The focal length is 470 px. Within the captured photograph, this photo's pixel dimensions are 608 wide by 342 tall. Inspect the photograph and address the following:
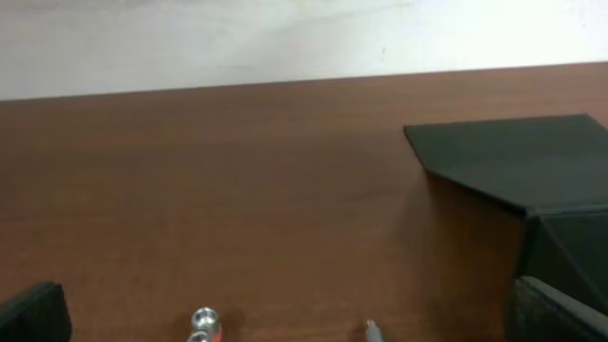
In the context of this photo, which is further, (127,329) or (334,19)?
(334,19)

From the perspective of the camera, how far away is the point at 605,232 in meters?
0.27

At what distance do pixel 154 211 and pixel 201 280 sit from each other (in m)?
0.10

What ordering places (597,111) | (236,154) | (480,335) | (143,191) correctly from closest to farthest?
(480,335)
(143,191)
(236,154)
(597,111)

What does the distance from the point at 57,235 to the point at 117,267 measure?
73mm

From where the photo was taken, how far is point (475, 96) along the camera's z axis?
567 mm

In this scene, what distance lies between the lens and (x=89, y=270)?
0.34 meters

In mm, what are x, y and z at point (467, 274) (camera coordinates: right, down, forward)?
(114, 72, 331)

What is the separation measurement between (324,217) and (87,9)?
407 millimetres

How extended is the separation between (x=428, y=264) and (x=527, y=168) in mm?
143

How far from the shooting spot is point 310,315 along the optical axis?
0.31 meters

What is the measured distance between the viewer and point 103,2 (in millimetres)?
551

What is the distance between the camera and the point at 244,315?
12.10 inches

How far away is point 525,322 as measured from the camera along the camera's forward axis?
3.60 inches

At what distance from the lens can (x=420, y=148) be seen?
18.45 inches

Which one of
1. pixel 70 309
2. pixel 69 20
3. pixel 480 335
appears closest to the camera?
pixel 480 335

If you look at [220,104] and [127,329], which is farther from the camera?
[220,104]

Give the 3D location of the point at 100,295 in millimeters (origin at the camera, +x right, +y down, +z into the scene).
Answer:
(-141, 87, 323)

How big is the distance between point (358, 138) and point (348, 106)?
0.08 m

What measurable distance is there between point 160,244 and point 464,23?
0.47 metres

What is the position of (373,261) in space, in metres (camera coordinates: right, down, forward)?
(0.050, 0.065, 0.344)

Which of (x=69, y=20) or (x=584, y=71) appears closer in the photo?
(x=69, y=20)

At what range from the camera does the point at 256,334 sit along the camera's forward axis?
295mm
